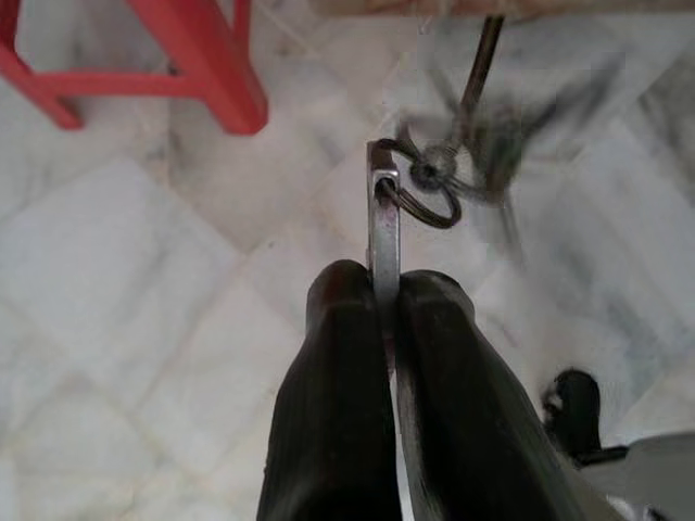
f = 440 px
* **camera range to the key located at (382, 233):** 86 mm
* **dist the spot at pixel (556, 418) to the spot at pixel (125, 275):** 670 mm
* **real distance the key located at (382, 233) to the marble floor located at (164, 305):** 638 mm
